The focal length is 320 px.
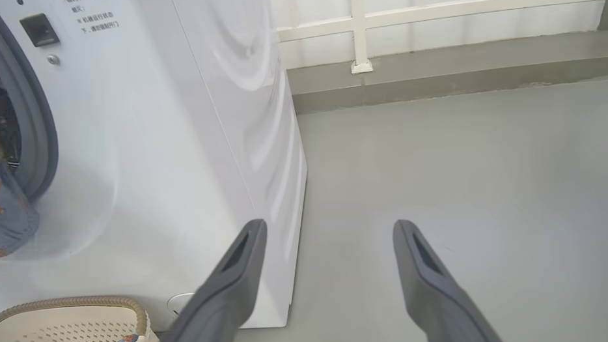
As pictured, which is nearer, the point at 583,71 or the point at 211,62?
the point at 211,62

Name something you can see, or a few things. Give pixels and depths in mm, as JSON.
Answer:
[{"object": "floor", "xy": [554, 172], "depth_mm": 640}]

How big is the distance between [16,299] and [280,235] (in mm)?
408

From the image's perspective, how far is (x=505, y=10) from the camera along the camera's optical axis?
1029 millimetres

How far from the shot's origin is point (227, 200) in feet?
1.076

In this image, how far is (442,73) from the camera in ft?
3.173

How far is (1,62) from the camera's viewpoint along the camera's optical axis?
26.5 cm

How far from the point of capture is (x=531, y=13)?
1021mm

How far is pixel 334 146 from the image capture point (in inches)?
35.12

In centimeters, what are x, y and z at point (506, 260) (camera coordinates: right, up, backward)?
(33.2, -14.8, -50.7)

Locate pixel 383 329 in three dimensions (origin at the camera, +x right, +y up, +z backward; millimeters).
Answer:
(117, -234, -466)

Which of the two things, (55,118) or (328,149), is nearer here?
(55,118)

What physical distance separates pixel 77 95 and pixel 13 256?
289mm

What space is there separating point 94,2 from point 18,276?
16.54 inches

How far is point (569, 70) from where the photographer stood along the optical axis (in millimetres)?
899

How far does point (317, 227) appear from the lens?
65.8 cm

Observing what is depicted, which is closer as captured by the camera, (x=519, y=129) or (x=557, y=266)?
(x=557, y=266)

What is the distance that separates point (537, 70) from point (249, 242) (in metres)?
1.130
